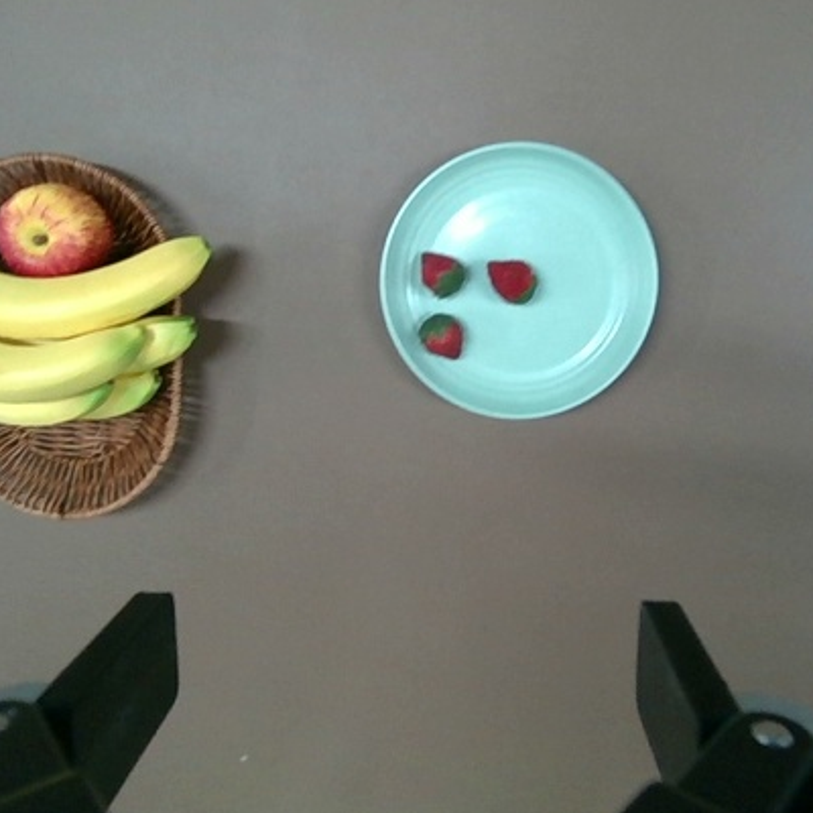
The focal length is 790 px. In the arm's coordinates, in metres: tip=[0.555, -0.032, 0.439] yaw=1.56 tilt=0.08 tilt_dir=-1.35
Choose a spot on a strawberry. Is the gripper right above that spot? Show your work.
Strawberry: pixel (440, 330)
Where the gripper would land: (488, 369)
Offset right in the picture ~ -0.035 m
Offset up in the picture ~ 0.032 m
Picture right, in the arm's axes = (cos(yaw), sin(yaw)) = (cos(1.56), sin(1.56)) = (0.011, 1.000)
Picture up, in the arm's axes = (-sin(yaw), cos(yaw)) = (-1.000, 0.011)
Move = offset right * picture right + offset up * picture up = -0.035 * (0.011, 1.000) + 0.032 * (-1.000, 0.011) = (-0.032, -0.035) m
Goal = tip + move = (0.555, -0.032) + (-0.032, -0.035) = (0.523, -0.067) m
Distance to move = sqrt((-0.032)**2 + (-0.035)**2) = 0.047 m
Lined up (within 0.02 m)? 0.047 >= 0.02, so no
